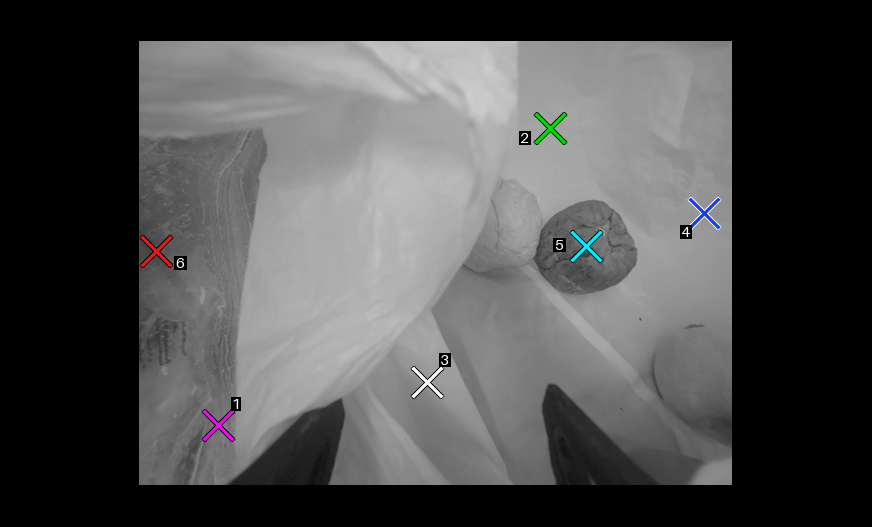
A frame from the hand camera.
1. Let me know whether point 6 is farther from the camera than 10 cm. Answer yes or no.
Yes.
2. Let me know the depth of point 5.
Approx. 18.4 cm.
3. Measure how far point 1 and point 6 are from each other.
Approx. 14.3 cm.
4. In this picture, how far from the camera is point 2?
Approx. 34.6 cm.
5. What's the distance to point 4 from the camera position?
Approx. 29.6 cm.
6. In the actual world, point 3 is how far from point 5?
Approx. 14.9 cm.
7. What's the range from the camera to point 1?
Approx. 15.6 cm.
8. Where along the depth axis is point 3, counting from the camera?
Approx. 17.6 cm.
